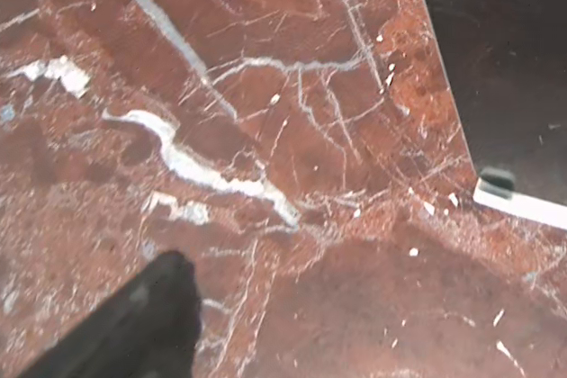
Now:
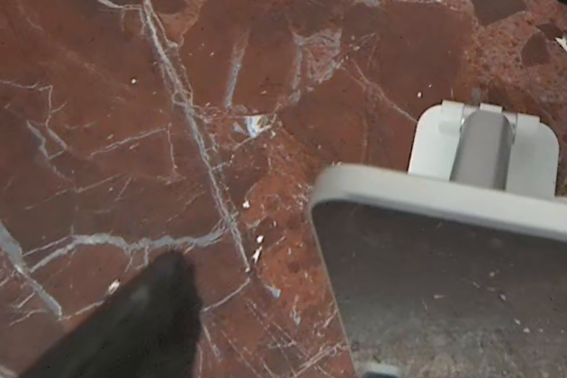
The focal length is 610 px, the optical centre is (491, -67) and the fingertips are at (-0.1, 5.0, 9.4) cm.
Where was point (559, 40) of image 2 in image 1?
out of view
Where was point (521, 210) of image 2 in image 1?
out of view
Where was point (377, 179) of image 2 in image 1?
out of view
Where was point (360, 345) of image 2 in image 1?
[477, 150]
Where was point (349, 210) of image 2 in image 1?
out of view
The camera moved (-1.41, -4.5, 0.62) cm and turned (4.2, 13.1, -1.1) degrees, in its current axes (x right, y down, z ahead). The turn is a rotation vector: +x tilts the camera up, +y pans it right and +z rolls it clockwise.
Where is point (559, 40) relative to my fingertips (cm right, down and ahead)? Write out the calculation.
Match in image 1: out of view, so can't triangulate
Estimated depth ≈ 31.0 cm
Right of the camera ≈ 3.4 cm
Down from the camera ≈ 5.1 cm
Offset = (right, down, depth) - fingertips = (3.4, 5.1, 31.0) - (-0.1, 5.0, 9.4) = (3.5, 0.1, 21.6) cm
Between the fingers? no
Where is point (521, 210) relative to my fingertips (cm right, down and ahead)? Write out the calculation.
Match in image 1: out of view, so can't triangulate
Estimated depth ≈ 12.9 cm
Right of the camera ≈ 0.6 cm
Down from the camera ≈ 5.5 cm
Offset = (right, down, depth) - fingertips = (0.6, 5.5, 12.9) - (-0.1, 5.0, 9.4) = (0.7, 0.5, 3.5) cm
Between the fingers? no
